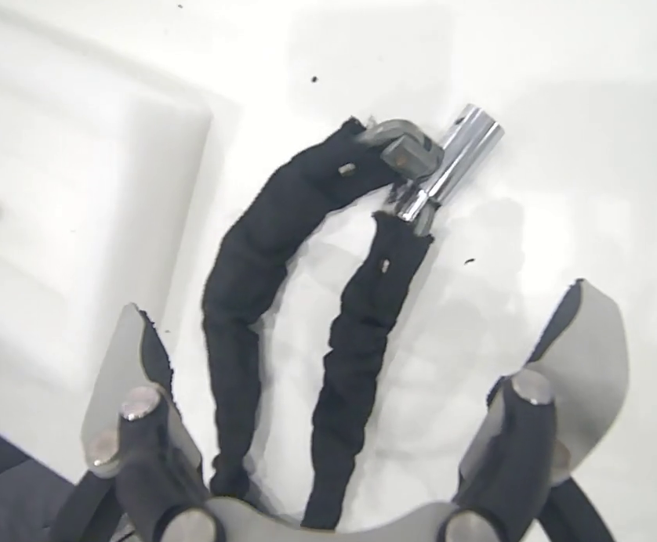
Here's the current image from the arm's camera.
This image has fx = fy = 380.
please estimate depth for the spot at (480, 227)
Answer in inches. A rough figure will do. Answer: 6
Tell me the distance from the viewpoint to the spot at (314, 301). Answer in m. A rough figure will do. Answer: 0.19
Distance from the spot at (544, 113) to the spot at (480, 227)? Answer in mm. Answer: 48
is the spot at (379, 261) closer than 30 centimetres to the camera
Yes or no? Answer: Yes
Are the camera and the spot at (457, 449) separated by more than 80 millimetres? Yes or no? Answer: Yes
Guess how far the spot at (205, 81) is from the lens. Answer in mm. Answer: 180
